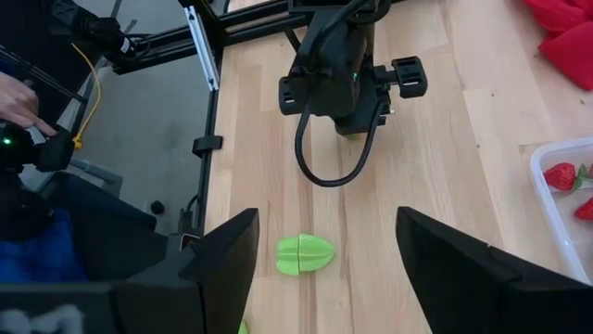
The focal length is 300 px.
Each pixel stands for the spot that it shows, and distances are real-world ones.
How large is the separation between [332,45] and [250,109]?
0.33 m

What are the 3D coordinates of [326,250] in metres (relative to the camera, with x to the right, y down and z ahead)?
(0.040, 0.106, 0.395)

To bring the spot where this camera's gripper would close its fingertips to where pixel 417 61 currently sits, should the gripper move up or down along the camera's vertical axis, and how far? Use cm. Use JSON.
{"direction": "up", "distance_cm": 14.7}

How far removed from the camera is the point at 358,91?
27.9 centimetres

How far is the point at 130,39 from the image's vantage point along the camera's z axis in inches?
26.66

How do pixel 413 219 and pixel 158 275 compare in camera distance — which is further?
pixel 413 219

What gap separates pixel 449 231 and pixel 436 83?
44.1cm

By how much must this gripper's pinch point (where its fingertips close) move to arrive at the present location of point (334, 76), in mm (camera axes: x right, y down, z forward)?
(21, -96, 141)

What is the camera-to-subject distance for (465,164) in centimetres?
40.3

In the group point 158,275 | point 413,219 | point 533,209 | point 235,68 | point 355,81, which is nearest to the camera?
point 158,275

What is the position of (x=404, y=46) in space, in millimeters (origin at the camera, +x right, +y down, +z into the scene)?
(182, -205, 501)

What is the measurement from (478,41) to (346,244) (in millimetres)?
375

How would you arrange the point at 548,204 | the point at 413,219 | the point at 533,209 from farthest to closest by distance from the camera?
the point at 533,209, the point at 548,204, the point at 413,219

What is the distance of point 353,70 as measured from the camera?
10.20 inches

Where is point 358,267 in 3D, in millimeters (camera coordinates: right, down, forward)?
(82, 130, 397)

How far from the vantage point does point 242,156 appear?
0.52 metres

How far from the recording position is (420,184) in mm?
412

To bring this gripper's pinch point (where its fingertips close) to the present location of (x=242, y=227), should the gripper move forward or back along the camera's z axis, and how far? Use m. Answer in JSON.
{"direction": "back", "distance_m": 0.023}

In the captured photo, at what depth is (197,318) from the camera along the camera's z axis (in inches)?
2.28

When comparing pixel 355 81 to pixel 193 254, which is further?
pixel 355 81

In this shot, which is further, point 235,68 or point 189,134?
point 189,134

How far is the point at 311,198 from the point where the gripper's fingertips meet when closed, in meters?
0.34

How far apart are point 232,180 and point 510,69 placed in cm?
45.7

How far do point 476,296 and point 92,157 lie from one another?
2236 mm

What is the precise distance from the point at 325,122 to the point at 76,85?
7.529ft

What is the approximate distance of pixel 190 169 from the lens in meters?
1.58

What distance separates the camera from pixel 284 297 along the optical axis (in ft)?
1.35
